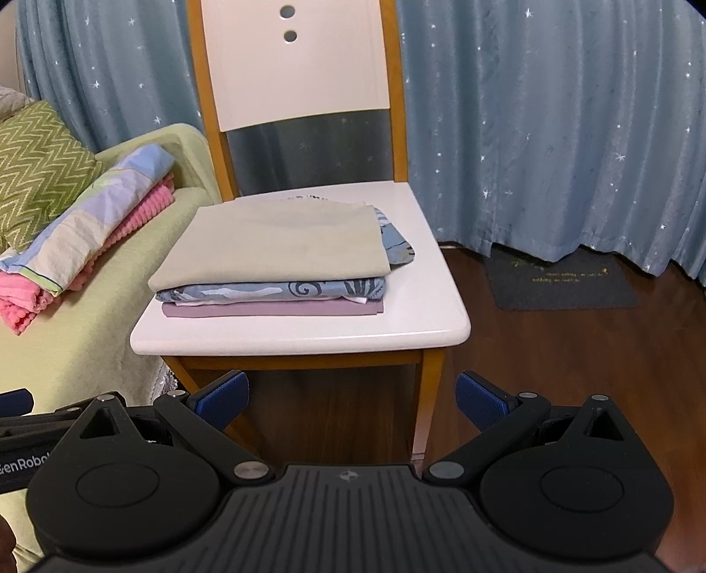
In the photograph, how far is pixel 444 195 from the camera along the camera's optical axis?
0.961 metres

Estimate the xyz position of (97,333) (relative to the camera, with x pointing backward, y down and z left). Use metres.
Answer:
(-0.421, 0.051, 0.418)

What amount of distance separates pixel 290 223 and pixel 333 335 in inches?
5.75

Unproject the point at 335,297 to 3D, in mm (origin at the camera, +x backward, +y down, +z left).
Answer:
(-331, -4, 17)

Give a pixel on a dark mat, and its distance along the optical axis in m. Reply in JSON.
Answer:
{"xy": [561, 282], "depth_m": 0.944}

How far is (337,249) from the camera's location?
0.331 m

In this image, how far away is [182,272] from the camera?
328mm

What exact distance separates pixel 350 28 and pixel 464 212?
681 mm

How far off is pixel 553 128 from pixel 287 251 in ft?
2.749

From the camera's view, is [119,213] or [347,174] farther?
[347,174]

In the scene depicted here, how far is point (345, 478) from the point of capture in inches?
2.19

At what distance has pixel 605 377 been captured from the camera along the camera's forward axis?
692mm

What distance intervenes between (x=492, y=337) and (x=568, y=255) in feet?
1.794

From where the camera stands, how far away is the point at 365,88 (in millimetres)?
495

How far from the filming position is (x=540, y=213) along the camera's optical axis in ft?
2.915

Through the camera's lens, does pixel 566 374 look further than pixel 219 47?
Yes

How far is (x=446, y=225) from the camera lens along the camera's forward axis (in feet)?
3.412

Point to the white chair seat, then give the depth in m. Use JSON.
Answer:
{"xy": [433, 318], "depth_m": 0.322}

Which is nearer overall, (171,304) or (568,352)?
(171,304)
